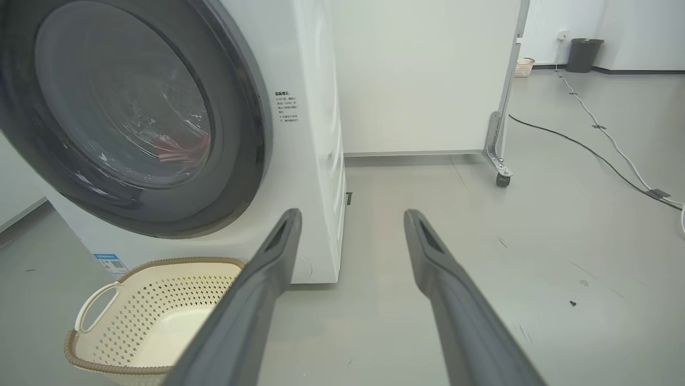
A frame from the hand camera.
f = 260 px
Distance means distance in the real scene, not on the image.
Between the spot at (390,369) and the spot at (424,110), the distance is 824mm.
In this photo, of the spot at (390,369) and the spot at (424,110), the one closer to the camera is the spot at (390,369).
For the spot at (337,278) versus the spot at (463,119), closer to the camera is the spot at (337,278).
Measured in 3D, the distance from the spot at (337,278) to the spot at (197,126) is 418mm.
